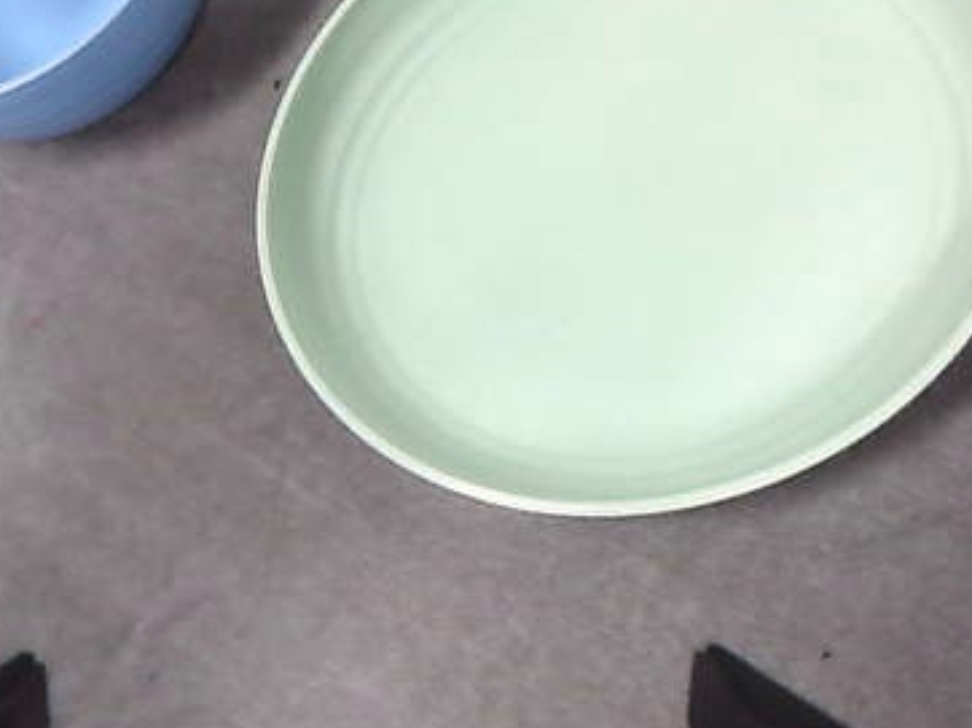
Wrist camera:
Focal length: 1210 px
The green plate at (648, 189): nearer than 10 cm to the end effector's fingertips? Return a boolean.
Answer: false
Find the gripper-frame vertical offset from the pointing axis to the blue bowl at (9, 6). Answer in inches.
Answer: up: 1.8 in
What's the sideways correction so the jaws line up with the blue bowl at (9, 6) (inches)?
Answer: left: 5.1 in
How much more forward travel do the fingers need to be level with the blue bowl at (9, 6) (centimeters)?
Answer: about 35.5 cm
